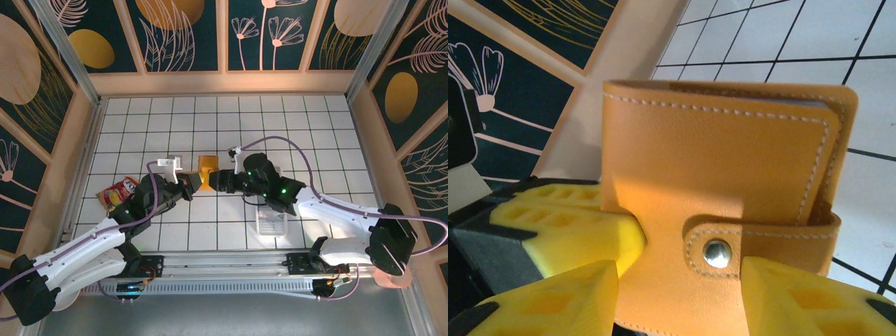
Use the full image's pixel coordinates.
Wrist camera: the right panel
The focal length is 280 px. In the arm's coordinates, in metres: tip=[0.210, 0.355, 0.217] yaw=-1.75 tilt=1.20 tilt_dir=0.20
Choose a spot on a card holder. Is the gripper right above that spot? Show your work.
Card holder: at (715, 161)
Where the gripper would land: (699, 278)
Gap right in the image ≈ 0.026 m
Gap up in the image ≈ 0.028 m
Image right, in the arm's axes = (cos(yaw), sin(yaw)) = (cos(-1.75), sin(-1.75)) = (-0.178, -0.984)
Image up, in the arm's axes = (-sin(yaw), cos(yaw)) = (0.984, -0.178)
Move = gap right * image right + gap up * image up = 0.026 * (-0.178, -0.984) + 0.028 * (0.984, -0.178) = (0.023, -0.031) m
Target = tip + move = (0.210, 0.355) + (0.023, -0.031) = (0.233, 0.324) m
Distance to move = sqrt(0.023^2 + (-0.031)^2) = 0.039 m
Lined up (within 0.02 m)? 0.039 >= 0.02, so no
